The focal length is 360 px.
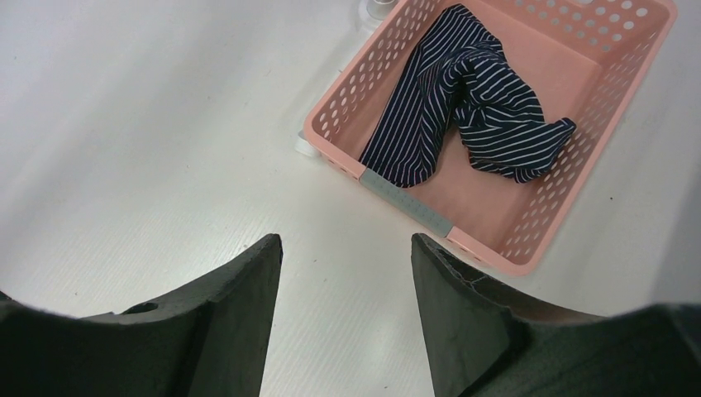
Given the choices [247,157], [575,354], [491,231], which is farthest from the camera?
[247,157]

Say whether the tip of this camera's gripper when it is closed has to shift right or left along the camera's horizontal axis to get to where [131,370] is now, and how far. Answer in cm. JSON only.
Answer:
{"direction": "left", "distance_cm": 3.1}

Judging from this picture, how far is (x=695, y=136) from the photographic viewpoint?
1.214ft

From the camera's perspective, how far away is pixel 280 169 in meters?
0.368

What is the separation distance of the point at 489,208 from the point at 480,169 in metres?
0.039

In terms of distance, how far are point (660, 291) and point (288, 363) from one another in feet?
1.155

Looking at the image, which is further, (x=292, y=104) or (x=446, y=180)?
(x=292, y=104)

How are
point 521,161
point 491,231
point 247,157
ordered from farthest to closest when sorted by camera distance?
point 247,157 > point 491,231 > point 521,161

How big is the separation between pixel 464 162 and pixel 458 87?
8.8 cm

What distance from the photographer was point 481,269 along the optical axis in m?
0.338

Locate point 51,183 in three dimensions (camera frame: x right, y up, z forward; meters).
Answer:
(-0.309, 0.017, 0.368)

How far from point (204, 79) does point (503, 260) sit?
35.2 cm

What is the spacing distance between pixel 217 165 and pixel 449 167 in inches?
9.37

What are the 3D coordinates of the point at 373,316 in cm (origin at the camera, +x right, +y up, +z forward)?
(2.3, -10.8, 33.1)

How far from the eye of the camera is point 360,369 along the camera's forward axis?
32.0 cm

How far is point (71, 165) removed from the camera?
0.372 metres

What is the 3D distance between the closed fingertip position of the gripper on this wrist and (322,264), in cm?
20.0

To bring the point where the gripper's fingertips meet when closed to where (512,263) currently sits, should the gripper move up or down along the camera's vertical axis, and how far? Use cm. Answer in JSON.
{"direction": "down", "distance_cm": 3.0}

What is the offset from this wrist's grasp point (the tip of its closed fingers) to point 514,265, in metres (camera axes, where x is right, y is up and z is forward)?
(0.122, -0.031, 0.110)

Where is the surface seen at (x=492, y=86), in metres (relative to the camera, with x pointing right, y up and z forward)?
(0.110, 0.087, 0.272)

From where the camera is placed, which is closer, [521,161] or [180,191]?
[521,161]

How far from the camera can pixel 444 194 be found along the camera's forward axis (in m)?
0.356

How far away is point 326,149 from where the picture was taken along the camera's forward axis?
0.929 ft

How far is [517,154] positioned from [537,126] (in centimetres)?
2.6

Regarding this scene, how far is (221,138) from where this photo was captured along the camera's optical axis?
1.238 ft

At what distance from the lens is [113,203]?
361 millimetres
